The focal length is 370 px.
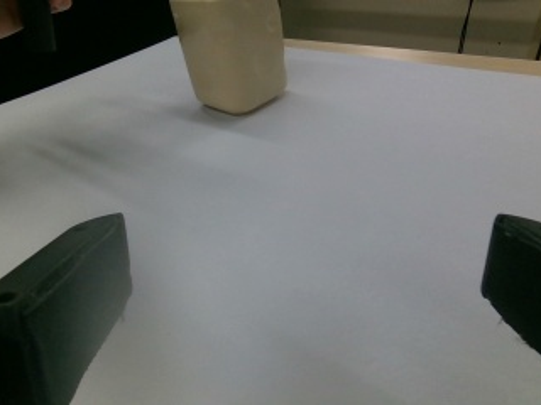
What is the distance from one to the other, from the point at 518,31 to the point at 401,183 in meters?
1.306

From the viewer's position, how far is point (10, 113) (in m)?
0.485

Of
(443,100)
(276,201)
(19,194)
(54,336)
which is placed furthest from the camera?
(443,100)

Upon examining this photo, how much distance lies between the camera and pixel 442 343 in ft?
0.538

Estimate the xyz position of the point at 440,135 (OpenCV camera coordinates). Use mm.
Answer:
(138, -54, 296)

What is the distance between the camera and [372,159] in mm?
284

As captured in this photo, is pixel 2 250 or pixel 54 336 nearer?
pixel 54 336

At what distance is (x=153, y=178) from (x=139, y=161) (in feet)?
0.121

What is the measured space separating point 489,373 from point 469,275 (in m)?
0.052

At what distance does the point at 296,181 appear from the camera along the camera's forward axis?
0.904 ft

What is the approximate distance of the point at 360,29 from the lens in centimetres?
148.6

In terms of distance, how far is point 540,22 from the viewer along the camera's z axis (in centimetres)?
115.1

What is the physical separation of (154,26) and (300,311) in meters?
0.936

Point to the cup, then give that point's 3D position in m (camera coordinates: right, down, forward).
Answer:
(230, 54), at (-0.036, -0.134, 0.333)

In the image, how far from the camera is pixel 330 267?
0.680 feet

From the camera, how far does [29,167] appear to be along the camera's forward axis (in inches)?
13.99

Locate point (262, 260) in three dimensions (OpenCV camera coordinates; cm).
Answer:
(-0.4, 3.5, 21.9)

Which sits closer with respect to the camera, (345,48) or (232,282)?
(232,282)
